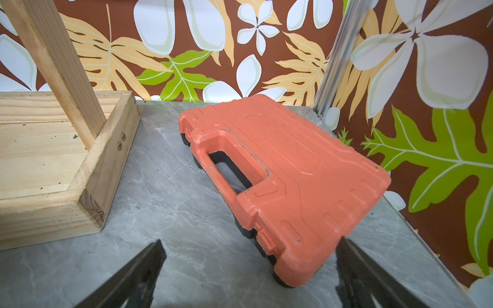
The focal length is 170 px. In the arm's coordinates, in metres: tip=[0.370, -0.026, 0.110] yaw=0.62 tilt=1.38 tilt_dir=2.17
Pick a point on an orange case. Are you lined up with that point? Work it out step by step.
Orange case: pixel (293, 173)
Where the gripper would land if lowered straight down: (241, 307)
Error right in the image ≈ 0.054 m
Error up in the image ≈ 0.104 m
Image right, in the arm's axes = (cos(yaw), sin(yaw)) = (cos(0.62), sin(0.62)) = (0.814, 0.581)
Image up, in the arm's axes = (-sin(yaw), cos(yaw)) = (-0.581, 0.814)
Move = error right × image right + error up × image up = 0.054 × (0.814, 0.581) + 0.104 × (-0.581, 0.814) = (-0.016, 0.116) m
New position = tip + move = (0.370, -0.026) + (-0.016, 0.116) = (0.354, 0.090) m
Length of the move = √((-0.016)² + 0.116²) = 0.117 m
Lined up (within 0.02 m)? 0.117 ≥ 0.02, so no
